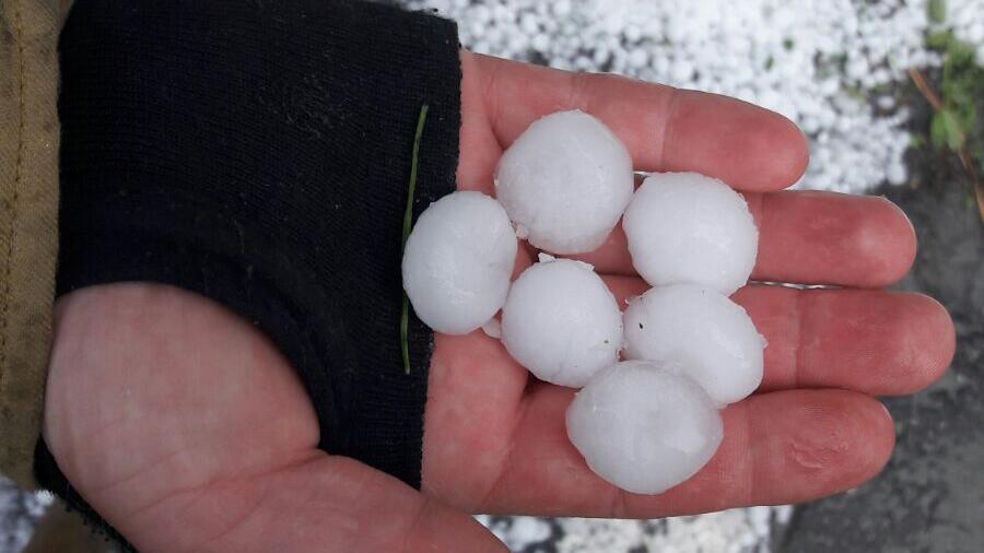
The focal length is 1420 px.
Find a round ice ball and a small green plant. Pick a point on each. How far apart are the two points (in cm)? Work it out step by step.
Round ice ball: pixel (644, 426), depth: about 25.1 cm
Small green plant: pixel (407, 235), depth: about 27.1 cm
Offset in the image plane: about 5.5 cm
Depth offset = 27.1 - 25.1 = 2.0 cm
Distance = sqrt(offset in the image plane^2 + depth offset^2) = sqrt(5.5^2 + 2.0^2) = 5.9 cm
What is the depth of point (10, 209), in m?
0.24
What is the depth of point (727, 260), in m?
0.27
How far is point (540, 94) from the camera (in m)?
0.29
